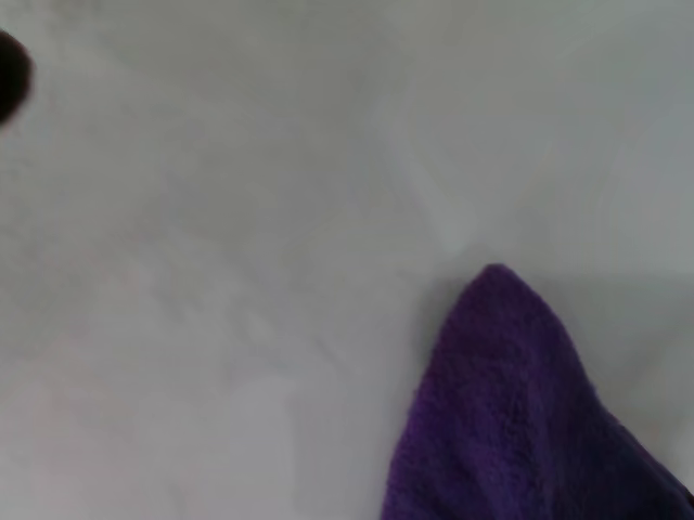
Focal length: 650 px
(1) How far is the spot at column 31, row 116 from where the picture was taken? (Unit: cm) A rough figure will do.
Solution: 21 cm.
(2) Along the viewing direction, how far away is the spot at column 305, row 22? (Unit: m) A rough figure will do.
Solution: 0.23 m.
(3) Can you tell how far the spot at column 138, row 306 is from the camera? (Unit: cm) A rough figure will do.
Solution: 20 cm.
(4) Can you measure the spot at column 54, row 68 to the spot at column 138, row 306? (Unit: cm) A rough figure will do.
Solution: 8 cm.
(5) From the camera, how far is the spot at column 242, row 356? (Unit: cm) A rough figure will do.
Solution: 21 cm.
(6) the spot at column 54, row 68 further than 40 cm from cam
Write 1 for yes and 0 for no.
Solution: 0
